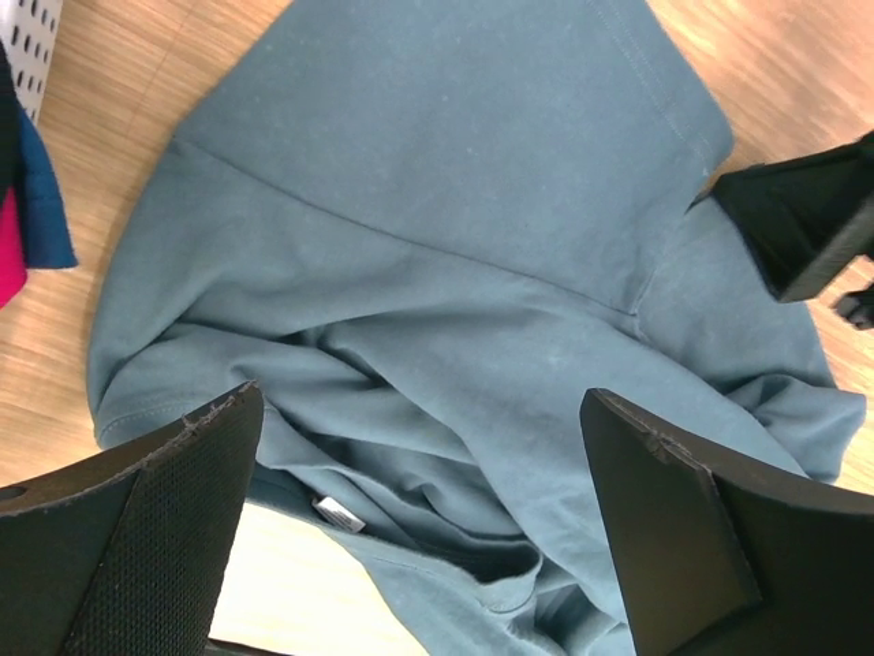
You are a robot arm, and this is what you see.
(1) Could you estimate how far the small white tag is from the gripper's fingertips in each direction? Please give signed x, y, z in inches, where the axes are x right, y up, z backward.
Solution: -2.0, -2.7, -4.4
